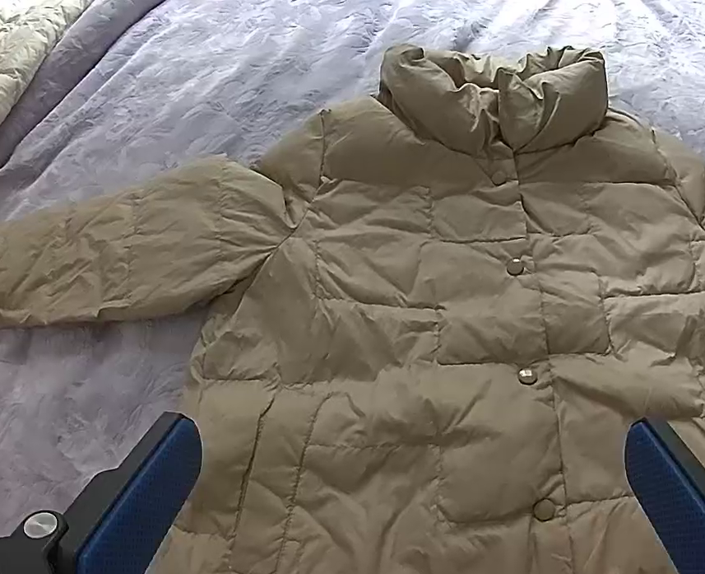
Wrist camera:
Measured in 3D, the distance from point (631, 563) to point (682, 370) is 16.8 cm.
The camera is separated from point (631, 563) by 27.6 cm.
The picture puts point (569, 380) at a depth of 36.5 cm.
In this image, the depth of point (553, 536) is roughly 29.8 cm.
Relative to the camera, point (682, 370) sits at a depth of 35.6 cm.
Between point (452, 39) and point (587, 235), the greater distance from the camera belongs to point (452, 39).
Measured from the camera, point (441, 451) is 34.4 cm away.
